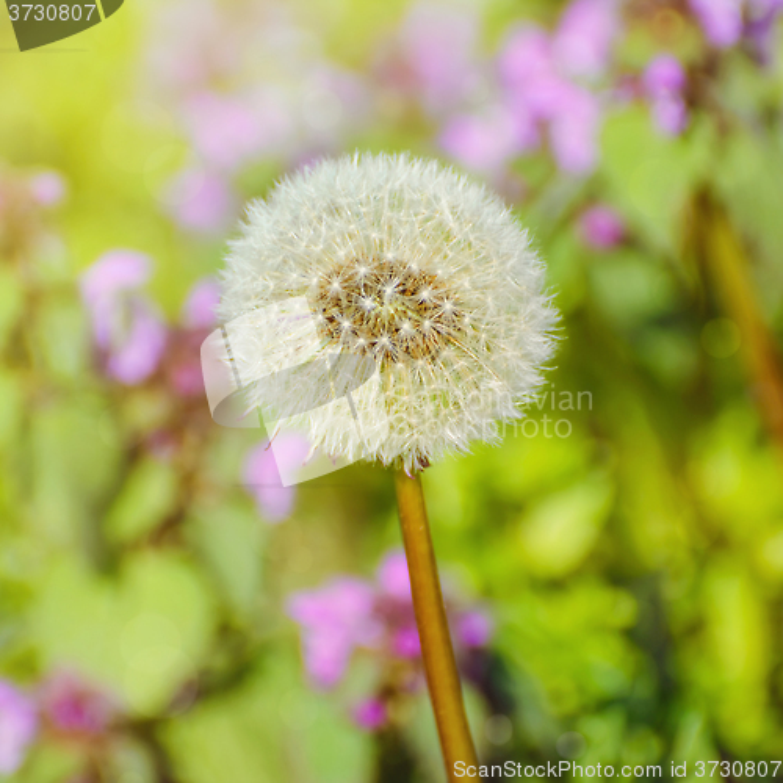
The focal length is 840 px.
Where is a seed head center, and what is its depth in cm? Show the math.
Pixel: (387, 310)
Opposite edges: (310, 295), (464, 326)
Span in pixels = sqrt((464 - 310)**2 + (326 - 295)**2) = 157 px
Physical span ~ 1.8 cm
Distance from the camera = focal length * physical span / span in pixels = 840 * 1.8 / 157 = 9.6 cm
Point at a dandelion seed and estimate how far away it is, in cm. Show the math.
Pixel: (401, 299)
Opposite edges: (276, 190), (520, 412)
Span in pixels = sqrt((520 - 276)**2 + (412 - 190)**2) = 330 px
Physical span ~ 3.9 cm
Distance from the camera = focal length * physical span / span in pixels = 840 * 3.9 / 330 = 9.9 cm
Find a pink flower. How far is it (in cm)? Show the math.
Pixel: (375, 625)
Opposite edges: (292, 617), (490, 624)
Span in pixels = sqrt((490 - 292)**2 + (624 - 617)**2) = 198 px
Physical span ~ 3.8 cm
Distance from the camera = focal length * physical span / span in pixels = 840 * 3.8 / 198 = 16.1 cm
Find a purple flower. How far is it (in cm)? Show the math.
Pixel: (550, 99)
Opposite edges: (511, 35), (592, 168)
Span in pixels = sqrt((592 - 511)**2 + (168 - 35)**2) = 156 px
Physical span ~ 3.3 cm
Distance from the camera = focal length * physical span / span in pixels = 840 * 3.3 / 156 = 17.8 cm
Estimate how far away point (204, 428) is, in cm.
16.6
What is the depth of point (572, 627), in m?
0.171
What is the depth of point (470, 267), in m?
0.099
